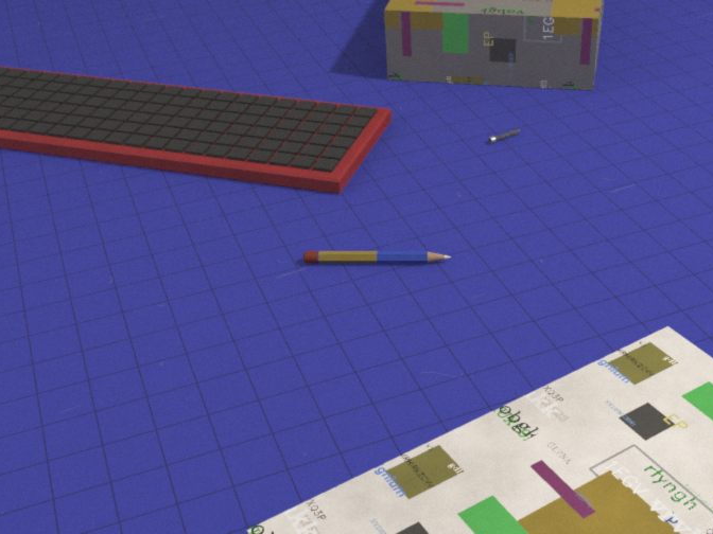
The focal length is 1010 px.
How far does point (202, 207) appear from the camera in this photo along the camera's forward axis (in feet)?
2.630

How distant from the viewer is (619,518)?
519mm

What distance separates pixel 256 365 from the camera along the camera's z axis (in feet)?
2.099

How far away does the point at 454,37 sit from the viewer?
36.68 inches

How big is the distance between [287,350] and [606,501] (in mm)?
225

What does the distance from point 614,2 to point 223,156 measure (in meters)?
0.517

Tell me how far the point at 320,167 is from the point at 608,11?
0.455m

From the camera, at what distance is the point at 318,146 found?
0.836 meters

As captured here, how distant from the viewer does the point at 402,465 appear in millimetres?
560

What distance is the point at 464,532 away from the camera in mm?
519

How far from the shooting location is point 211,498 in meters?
0.551

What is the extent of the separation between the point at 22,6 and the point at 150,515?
32.76 inches

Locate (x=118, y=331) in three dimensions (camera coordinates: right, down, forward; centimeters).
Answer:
(-15.7, 4.2, 67.8)

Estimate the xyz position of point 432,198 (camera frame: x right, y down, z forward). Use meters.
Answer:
(0.059, -0.053, 0.790)

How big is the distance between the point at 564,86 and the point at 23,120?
0.489 m

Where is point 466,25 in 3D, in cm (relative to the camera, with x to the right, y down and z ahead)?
(10.0, -22.0, 92.2)

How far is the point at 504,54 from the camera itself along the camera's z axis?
0.929 m
